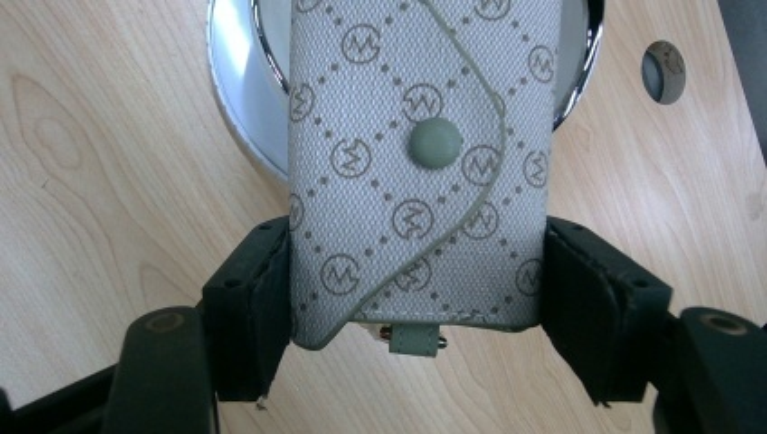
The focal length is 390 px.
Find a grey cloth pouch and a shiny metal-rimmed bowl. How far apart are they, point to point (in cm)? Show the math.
Grey cloth pouch: pixel (420, 163), depth ≈ 8.1 cm
Shiny metal-rimmed bowl: pixel (237, 109), depth ≈ 18.8 cm
Difference in the image plane ≈ 8.7 cm
Depth difference = 18.8 - 8.1 = 10.7 cm
Total distance = √(difference in the image plane² + depth difference²) = √(8.7² + 10.7²) = 13.8 cm
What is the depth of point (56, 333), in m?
0.176
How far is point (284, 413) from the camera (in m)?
0.210
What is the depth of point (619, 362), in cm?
6.8
